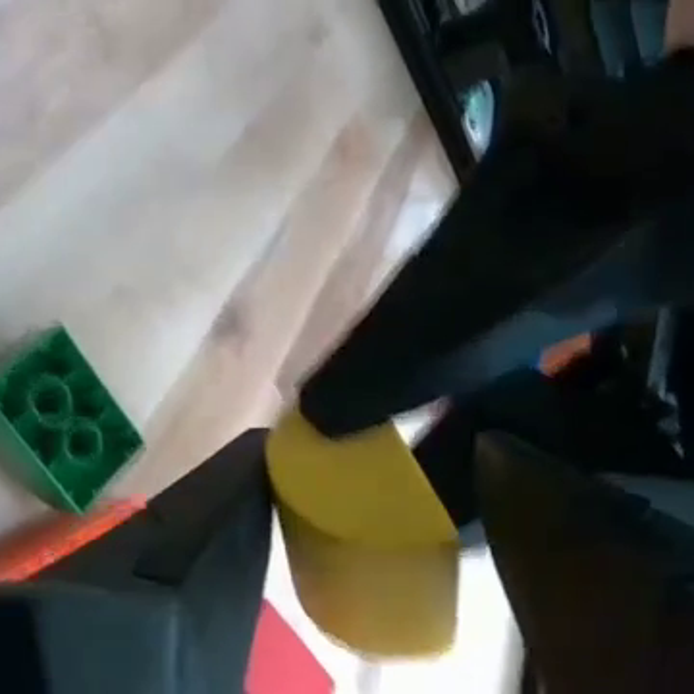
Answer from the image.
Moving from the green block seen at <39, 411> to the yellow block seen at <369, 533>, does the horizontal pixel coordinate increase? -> yes
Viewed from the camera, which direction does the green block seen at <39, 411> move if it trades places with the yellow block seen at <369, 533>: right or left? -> right
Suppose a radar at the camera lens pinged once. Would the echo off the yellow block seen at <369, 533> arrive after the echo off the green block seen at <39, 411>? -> no
